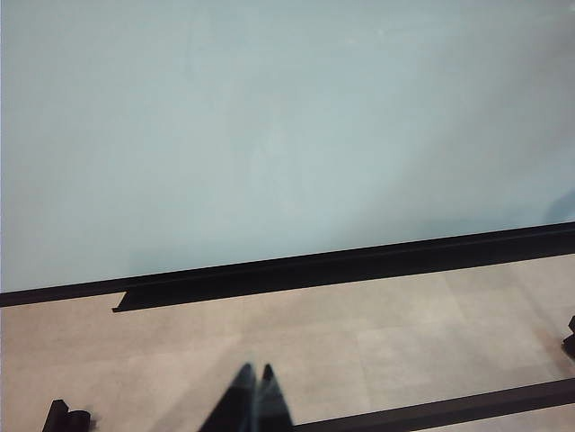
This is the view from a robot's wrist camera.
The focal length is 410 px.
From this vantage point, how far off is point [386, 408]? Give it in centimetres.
About 40.8cm

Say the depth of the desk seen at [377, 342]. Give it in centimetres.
About 46.8cm

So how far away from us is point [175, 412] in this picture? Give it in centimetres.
About 42.3cm

